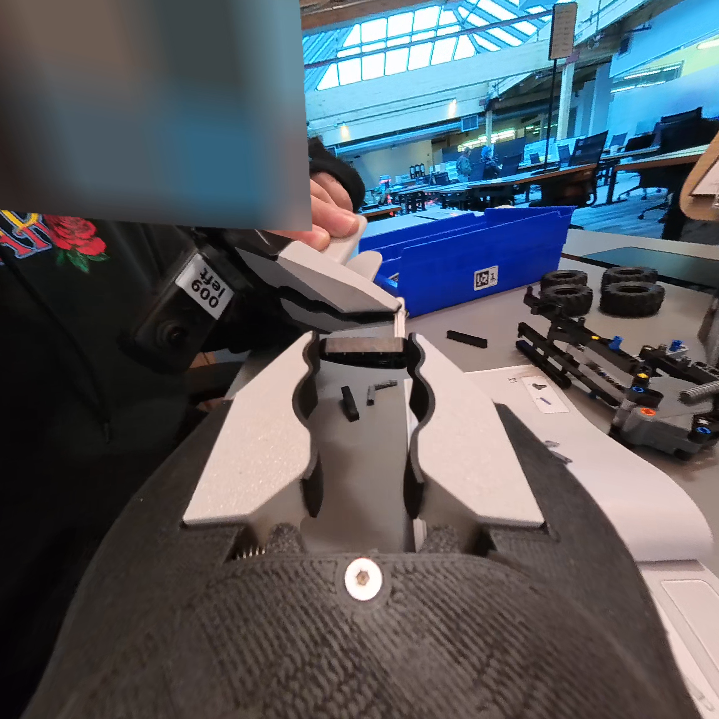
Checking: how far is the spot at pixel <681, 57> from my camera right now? Relative to the camera, the spot at pixel <681, 57> sits at a depth of 442 centimeters.
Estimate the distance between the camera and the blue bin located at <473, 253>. The photo places the blue bin located at <473, 253> at a depth of 44 centimeters.
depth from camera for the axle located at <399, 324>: In camera coordinates, the axle located at <399, 324> has a depth of 14 centimeters.
